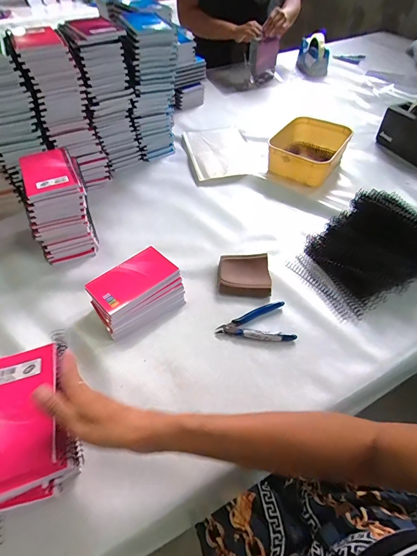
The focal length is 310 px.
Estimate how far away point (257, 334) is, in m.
0.483
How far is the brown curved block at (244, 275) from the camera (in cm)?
54.4
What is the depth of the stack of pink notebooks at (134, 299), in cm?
51.2
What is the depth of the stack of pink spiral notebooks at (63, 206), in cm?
58.9
